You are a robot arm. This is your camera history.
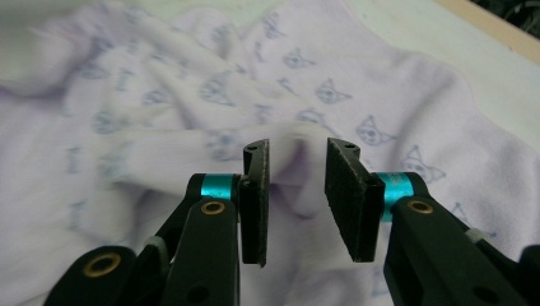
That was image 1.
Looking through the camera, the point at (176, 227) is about 2.7in away.
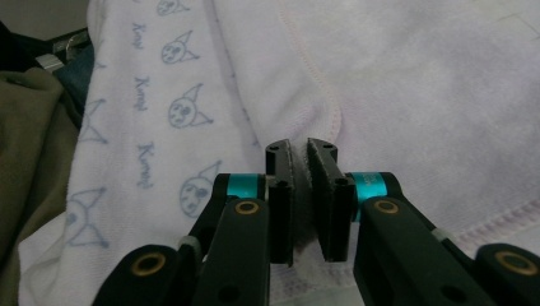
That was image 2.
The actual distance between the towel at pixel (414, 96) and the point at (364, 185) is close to 3.3in.
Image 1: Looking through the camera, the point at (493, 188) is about 7.5in away.
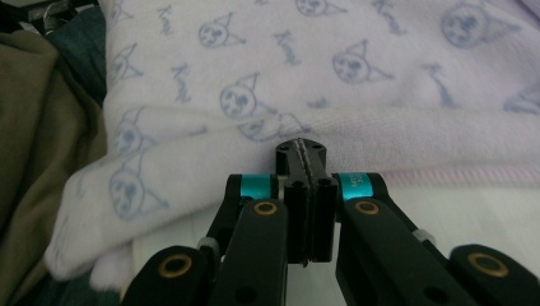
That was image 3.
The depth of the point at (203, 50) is 6.1in.
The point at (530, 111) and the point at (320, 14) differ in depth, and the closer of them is the point at (530, 111).
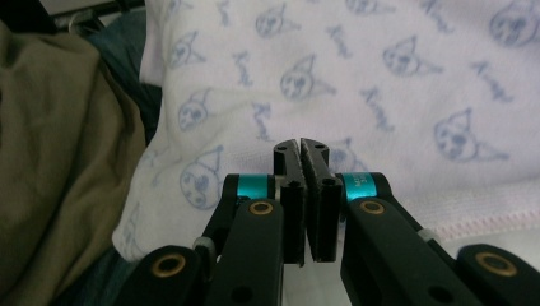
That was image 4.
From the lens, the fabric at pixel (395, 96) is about 5.3in away.
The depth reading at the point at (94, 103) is 9.7in.
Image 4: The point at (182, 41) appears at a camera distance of 6.5in.
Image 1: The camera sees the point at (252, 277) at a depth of 6.2in.
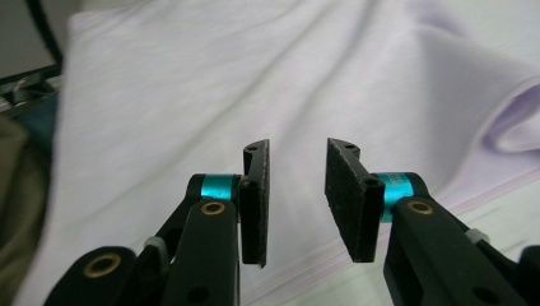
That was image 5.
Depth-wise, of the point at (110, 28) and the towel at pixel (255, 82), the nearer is the towel at pixel (255, 82).
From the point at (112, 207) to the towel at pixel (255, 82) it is 5.6in.
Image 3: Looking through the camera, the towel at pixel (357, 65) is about 5.4in away.
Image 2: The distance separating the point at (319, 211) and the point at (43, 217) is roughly 9.7in.
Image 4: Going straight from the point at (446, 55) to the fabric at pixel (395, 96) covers 1.5in.
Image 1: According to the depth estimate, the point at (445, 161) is 7.9in from the camera.
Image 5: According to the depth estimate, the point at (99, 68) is 10.5in from the camera.
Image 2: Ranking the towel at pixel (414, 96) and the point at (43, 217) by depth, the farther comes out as the point at (43, 217).
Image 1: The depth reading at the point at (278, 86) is 9.6in.
